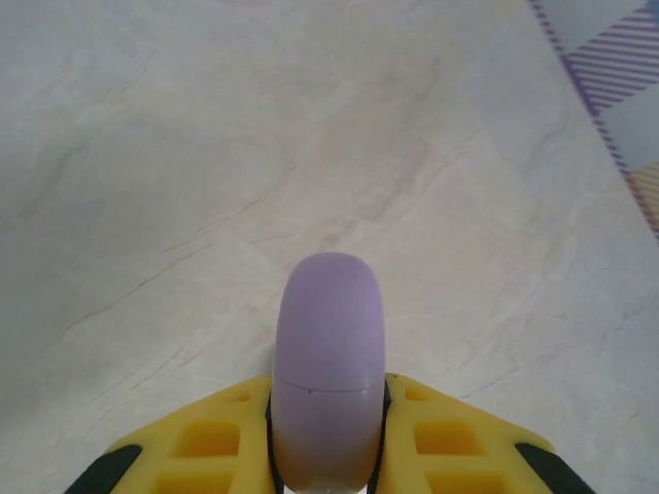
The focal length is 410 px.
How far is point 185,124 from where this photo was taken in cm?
19.5

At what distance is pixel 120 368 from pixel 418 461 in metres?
0.132

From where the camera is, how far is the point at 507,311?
284 mm

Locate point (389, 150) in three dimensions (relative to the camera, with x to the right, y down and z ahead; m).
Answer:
(0.044, -0.065, 0.268)

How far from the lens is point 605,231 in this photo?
0.409 m

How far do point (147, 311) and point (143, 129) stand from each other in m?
0.083

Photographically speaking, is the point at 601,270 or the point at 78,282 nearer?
the point at 78,282

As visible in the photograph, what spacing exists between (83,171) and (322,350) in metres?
0.148

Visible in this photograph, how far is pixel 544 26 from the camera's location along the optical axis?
539 millimetres

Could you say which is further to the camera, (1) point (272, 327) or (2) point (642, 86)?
(2) point (642, 86)

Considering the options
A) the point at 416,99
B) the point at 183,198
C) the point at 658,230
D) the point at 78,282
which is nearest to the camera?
the point at 78,282

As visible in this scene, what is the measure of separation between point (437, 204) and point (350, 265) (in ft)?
0.706

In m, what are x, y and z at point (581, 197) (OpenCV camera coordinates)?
(0.257, -0.051, 0.400)

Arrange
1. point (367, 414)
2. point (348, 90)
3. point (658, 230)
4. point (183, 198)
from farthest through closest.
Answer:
point (658, 230)
point (348, 90)
point (183, 198)
point (367, 414)

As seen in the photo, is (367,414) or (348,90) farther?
(348,90)

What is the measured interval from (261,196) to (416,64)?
0.628 ft

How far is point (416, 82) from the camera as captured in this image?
0.307 metres

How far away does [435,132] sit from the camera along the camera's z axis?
30.1cm

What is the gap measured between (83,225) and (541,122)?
0.413 m

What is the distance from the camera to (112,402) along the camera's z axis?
0.147 metres

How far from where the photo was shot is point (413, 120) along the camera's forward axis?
11.45 inches

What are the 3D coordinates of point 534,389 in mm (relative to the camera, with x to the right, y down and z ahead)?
(146, 97, 276)

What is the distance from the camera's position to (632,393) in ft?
1.130
